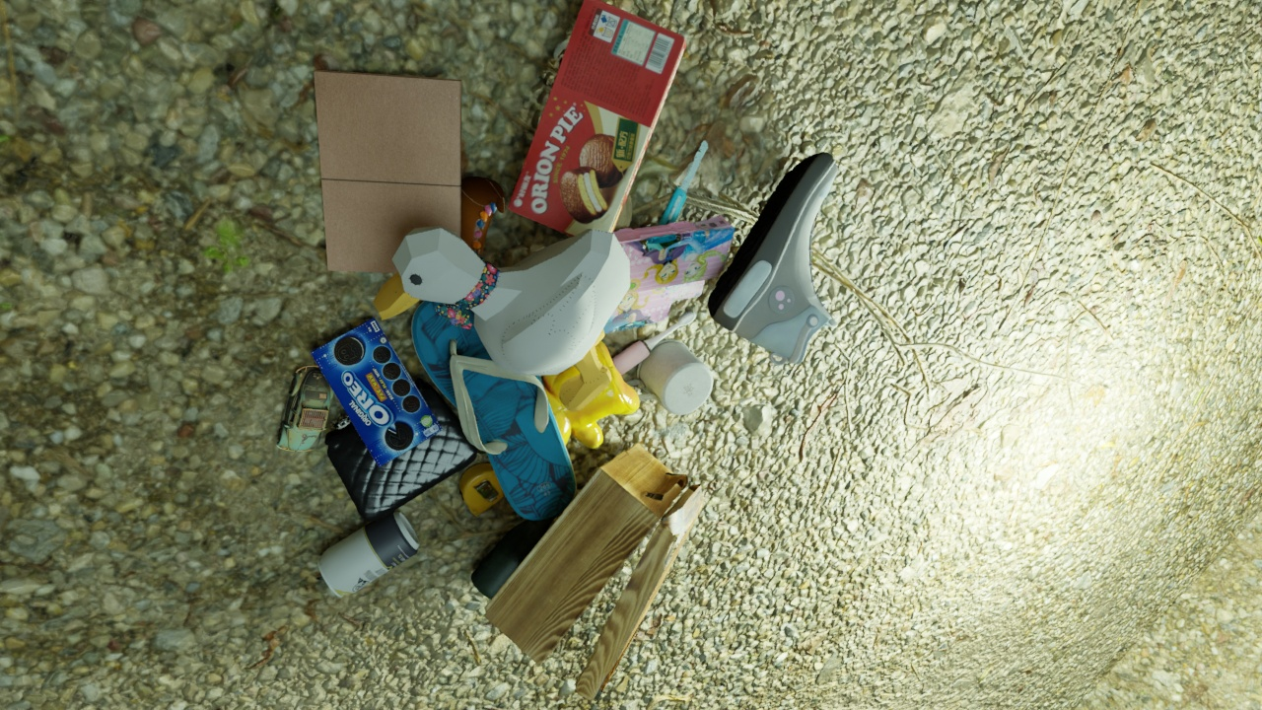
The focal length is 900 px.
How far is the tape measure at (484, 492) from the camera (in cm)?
119.1
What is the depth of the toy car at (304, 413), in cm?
102.6
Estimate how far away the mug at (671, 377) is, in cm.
121.4
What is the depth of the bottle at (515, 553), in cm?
125.0
